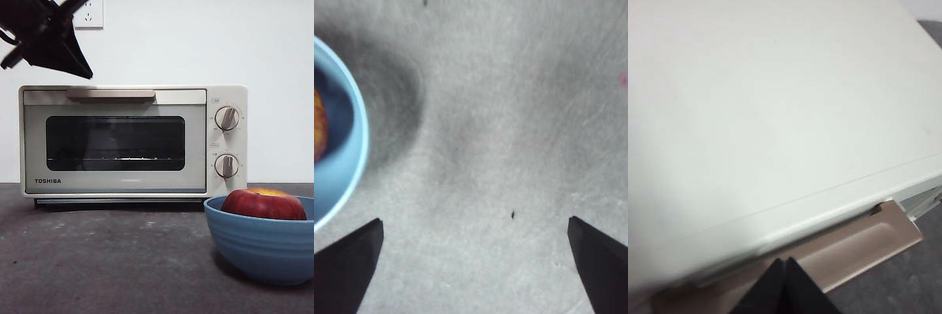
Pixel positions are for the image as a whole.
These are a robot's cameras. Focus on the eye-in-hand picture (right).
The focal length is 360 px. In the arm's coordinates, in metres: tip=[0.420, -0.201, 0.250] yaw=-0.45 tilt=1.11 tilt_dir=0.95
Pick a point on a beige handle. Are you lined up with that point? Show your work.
Beige handle: at (858, 253)
Where the gripper would land, going straight down: (775, 285)
Gap right in the picture ≈ 0.045 m
Gap up in the picture ≈ 0.028 m
Picture right, in the arm's axes = (cos(yaw), sin(yaw)) = (cos(-0.45), sin(-0.45)) = (0.900, -0.435)
Picture up, in the arm's axes = (-sin(yaw), cos(yaw)) = (0.435, 0.900)
Move = gap right × picture right + gap up × picture up = 0.045 × (0.900, -0.435) + 0.028 × (0.435, 0.900) = (0.053, 0.006) m
Target = tip + move = (0.420, -0.201) + (0.053, 0.006) = (0.473, -0.195) m
Length of the move = √(0.053² + 0.006²) = 0.053 m
Lined up (within 0.02 m)? 0.053 ≥ 0.02, so no
